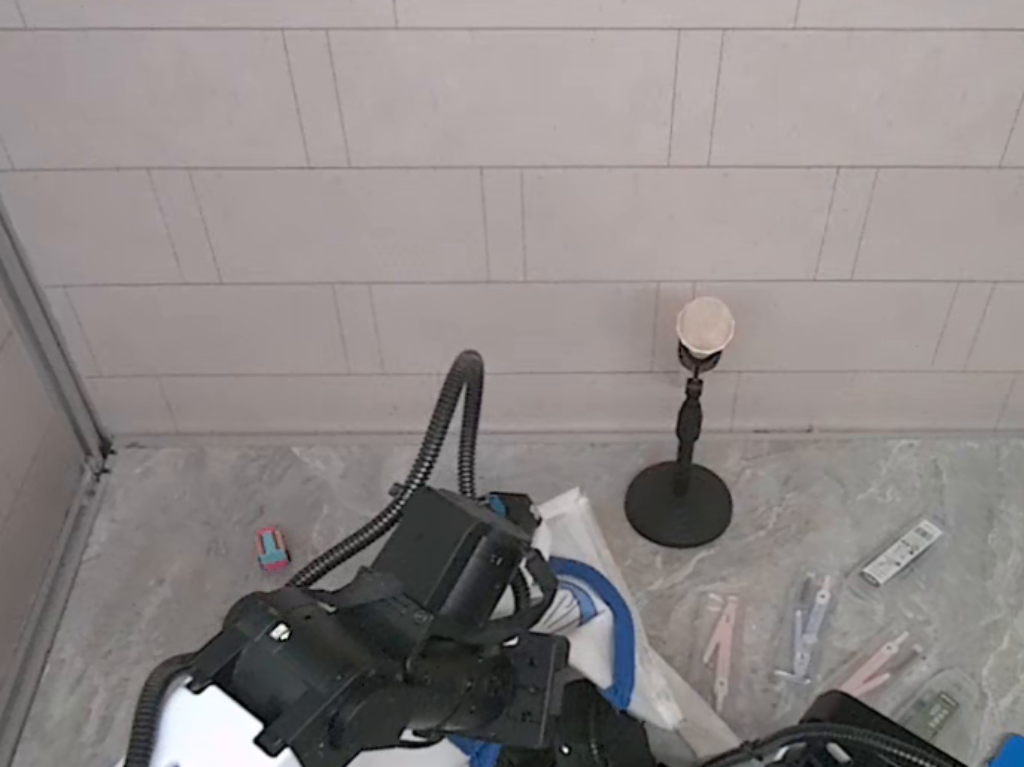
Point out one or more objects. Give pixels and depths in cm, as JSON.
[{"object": "black stand with pink ball", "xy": [683, 501], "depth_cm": 115.2}]
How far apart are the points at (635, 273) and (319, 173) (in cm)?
31.9
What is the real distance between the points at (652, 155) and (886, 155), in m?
0.215
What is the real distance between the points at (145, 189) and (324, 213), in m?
0.164
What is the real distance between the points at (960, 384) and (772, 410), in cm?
20.5
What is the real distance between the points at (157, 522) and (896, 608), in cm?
76.0
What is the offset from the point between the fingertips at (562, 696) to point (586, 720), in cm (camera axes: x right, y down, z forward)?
1.7, 2.5, 5.3
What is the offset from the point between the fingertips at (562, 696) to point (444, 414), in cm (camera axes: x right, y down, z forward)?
-5.8, -16.9, -17.7
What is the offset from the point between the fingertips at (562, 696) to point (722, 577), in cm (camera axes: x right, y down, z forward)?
15.8, -6.2, 37.8
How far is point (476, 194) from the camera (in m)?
1.036
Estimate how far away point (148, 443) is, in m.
1.225
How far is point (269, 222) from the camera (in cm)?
105.7
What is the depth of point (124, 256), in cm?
108.1
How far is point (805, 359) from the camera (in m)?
1.180
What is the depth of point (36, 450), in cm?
113.9
